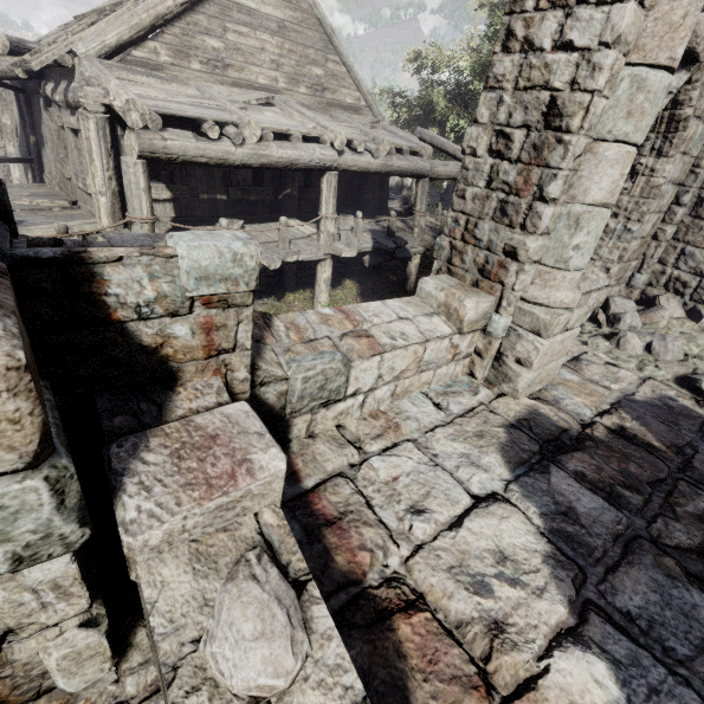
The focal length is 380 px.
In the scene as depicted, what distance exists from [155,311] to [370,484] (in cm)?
238

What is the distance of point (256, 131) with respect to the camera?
7722mm

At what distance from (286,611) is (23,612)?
1035 mm

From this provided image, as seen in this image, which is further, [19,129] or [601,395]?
[19,129]

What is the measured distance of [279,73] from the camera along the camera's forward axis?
32.4 feet

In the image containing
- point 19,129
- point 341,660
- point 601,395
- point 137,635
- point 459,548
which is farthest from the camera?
point 19,129

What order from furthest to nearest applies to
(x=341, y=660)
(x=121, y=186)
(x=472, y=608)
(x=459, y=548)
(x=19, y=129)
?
(x=19, y=129), (x=121, y=186), (x=459, y=548), (x=472, y=608), (x=341, y=660)

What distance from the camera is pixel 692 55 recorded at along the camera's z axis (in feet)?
16.1

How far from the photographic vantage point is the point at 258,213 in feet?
35.4

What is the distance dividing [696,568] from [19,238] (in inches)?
218

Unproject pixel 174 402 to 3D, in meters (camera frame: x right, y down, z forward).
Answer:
(-1.05, 0.30, 2.21)

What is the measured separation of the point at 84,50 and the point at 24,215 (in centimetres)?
375

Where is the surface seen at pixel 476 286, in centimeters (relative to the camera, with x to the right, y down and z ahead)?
(162, -85, 499)

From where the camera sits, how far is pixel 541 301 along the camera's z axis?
4.63 metres

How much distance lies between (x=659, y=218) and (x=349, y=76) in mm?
9017

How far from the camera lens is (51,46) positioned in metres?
8.06

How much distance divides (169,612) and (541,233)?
462 centimetres

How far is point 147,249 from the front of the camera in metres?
1.88

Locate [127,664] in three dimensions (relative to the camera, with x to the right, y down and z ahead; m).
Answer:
(-1.28, 1.77, 2.12)

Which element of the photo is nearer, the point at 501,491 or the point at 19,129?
the point at 501,491

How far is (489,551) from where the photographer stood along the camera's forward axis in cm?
309

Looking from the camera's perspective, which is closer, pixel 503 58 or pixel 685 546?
pixel 685 546

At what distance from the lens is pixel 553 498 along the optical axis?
370 centimetres
